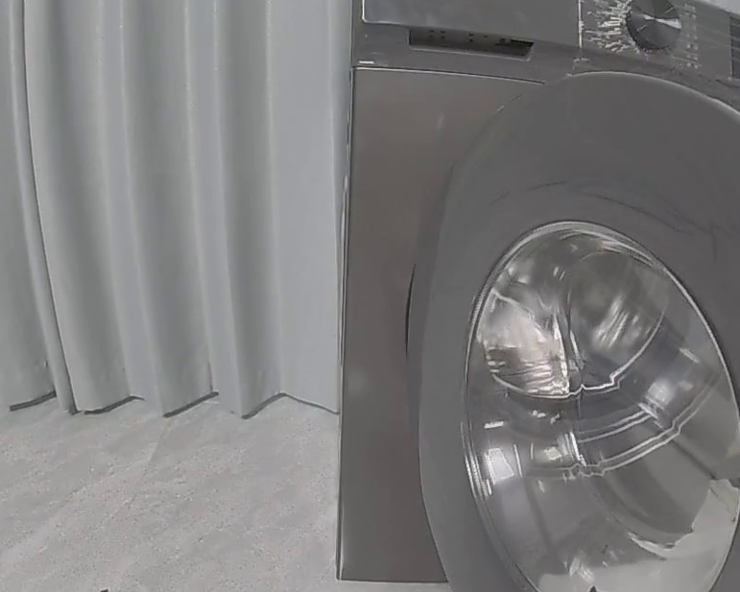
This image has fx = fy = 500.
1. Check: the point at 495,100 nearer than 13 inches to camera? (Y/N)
N
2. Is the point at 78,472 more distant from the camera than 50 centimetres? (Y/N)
Y
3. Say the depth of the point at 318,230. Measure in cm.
roughly 102.1 centimetres
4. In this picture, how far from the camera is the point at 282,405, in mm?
roughly 1209 millimetres
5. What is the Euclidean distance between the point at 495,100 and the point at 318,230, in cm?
roughly 59.5 centimetres
